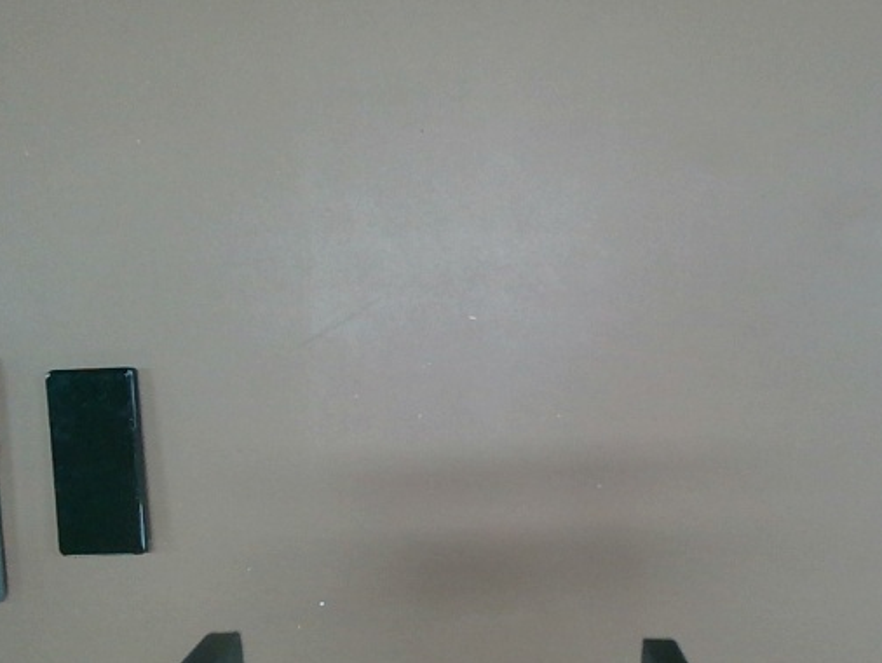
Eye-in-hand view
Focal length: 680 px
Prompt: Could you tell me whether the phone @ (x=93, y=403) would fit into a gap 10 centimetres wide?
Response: Yes

